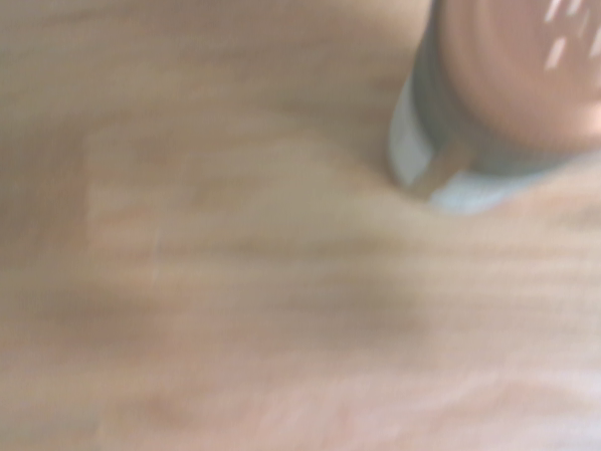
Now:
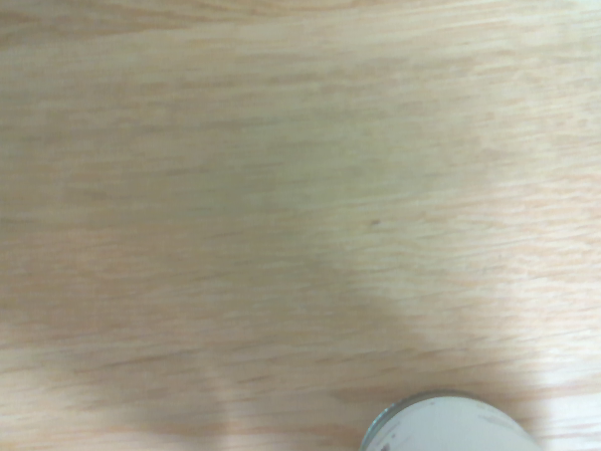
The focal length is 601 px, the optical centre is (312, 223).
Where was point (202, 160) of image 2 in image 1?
out of view
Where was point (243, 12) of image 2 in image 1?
out of view
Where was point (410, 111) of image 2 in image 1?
out of view
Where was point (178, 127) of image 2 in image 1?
out of view
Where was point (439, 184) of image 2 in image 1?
out of view
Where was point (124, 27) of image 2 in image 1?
out of view
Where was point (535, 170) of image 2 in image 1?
out of view
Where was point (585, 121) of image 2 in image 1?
out of view
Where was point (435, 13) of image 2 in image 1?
out of view
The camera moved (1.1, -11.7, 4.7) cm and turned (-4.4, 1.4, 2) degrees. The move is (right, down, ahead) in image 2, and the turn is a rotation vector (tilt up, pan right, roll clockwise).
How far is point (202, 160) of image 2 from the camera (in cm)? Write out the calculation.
Same point in image 1: out of view, so can't triangulate
Depth by eye ≈ 15.5 cm
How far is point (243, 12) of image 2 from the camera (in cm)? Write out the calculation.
Same point in image 1: out of view, so can't triangulate
Depth by eye ≈ 15.2 cm
